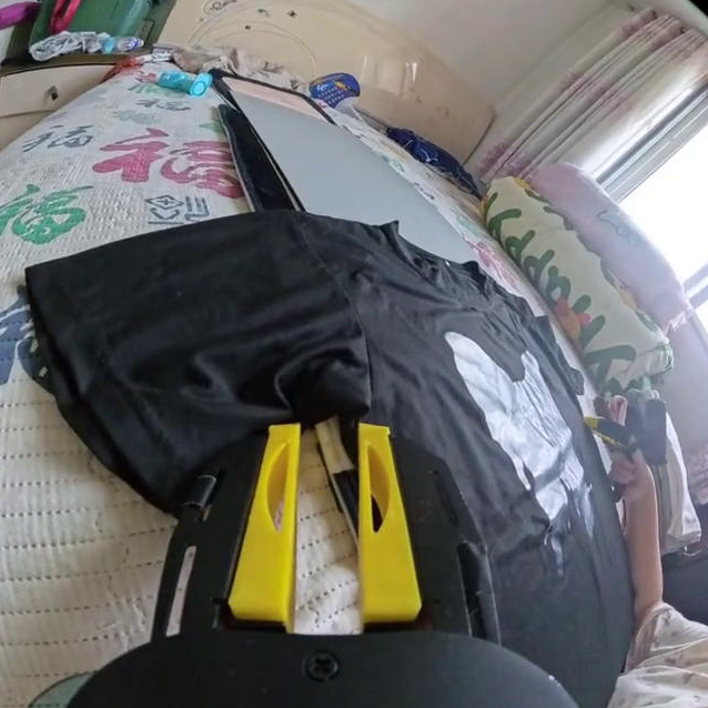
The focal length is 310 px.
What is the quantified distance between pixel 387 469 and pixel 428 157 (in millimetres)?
1715

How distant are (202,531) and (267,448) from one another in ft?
0.126

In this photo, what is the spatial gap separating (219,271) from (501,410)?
0.258 meters

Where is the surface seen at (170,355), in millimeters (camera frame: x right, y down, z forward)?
(-88, -2, 135)

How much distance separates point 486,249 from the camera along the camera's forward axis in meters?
0.771

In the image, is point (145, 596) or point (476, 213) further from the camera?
point (476, 213)

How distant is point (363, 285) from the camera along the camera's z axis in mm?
255

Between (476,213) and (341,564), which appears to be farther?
(476,213)

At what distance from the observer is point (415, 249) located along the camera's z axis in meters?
0.395

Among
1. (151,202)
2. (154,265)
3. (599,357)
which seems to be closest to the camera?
(154,265)

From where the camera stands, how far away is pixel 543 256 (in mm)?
947

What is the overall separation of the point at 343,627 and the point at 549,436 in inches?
12.09

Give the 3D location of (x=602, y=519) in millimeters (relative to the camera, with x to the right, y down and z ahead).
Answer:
(335, 194, 293)

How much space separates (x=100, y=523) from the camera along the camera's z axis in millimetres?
82

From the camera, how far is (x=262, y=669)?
32mm

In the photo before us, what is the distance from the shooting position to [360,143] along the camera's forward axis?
32.66 inches

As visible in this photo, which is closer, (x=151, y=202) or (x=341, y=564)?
(x=341, y=564)

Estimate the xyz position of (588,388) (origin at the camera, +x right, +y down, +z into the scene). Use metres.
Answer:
(0.595, 0.057, 0.662)

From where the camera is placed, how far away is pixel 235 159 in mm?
327

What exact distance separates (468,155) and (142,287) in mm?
2272

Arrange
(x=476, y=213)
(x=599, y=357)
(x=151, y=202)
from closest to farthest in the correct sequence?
(x=151, y=202) < (x=599, y=357) < (x=476, y=213)

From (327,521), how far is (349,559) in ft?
0.072

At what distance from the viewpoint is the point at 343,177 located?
1.528 feet
